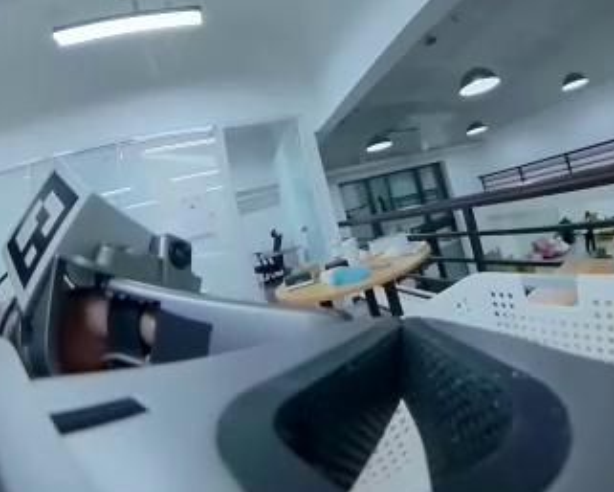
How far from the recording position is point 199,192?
123.05 inches

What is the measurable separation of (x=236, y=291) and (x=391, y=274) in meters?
2.144

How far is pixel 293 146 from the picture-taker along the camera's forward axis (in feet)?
11.969

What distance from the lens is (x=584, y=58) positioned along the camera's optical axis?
3.151 meters

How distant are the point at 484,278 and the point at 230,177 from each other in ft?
10.225

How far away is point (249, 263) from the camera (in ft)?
10.594

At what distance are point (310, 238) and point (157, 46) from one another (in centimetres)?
301.2

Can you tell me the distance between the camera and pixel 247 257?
322.8 cm

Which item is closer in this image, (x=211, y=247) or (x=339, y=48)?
(x=339, y=48)

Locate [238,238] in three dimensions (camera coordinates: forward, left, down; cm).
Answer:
(320.8, 73.2, -7.0)

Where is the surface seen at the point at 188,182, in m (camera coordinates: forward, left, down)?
(3.105, 1.282, -0.620)

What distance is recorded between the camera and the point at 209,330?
0.115 metres

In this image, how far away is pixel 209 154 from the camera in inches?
123.27

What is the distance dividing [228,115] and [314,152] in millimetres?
1074

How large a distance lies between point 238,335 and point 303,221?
4080 millimetres

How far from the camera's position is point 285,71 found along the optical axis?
3.201m

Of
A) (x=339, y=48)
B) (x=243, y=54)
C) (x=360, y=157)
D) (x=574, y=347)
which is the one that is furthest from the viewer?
(x=360, y=157)

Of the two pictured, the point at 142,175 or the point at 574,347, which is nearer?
the point at 574,347

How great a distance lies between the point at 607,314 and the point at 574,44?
698.6 cm

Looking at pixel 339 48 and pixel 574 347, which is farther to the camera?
pixel 339 48

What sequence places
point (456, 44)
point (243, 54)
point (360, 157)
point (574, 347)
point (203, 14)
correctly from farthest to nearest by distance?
point (360, 157) → point (456, 44) → point (243, 54) → point (203, 14) → point (574, 347)

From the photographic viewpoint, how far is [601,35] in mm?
2566

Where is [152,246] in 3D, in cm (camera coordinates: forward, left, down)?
(18.8, 9.8, 0.3)
